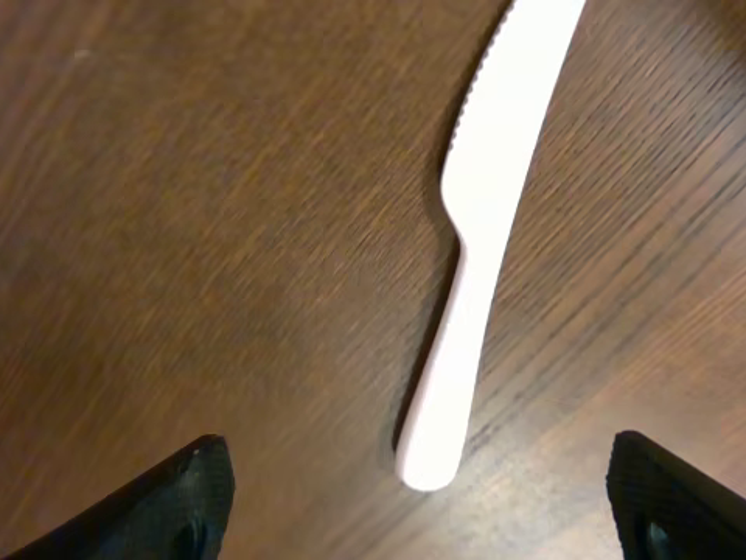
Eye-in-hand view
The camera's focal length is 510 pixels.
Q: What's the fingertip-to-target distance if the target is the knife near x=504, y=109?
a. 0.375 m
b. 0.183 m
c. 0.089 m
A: c
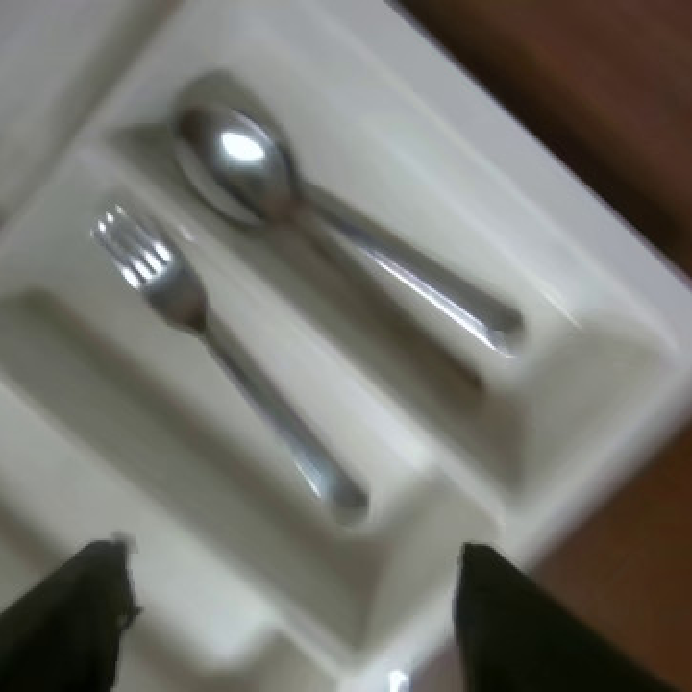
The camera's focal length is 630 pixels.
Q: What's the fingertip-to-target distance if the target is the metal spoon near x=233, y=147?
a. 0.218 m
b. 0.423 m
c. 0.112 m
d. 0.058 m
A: a
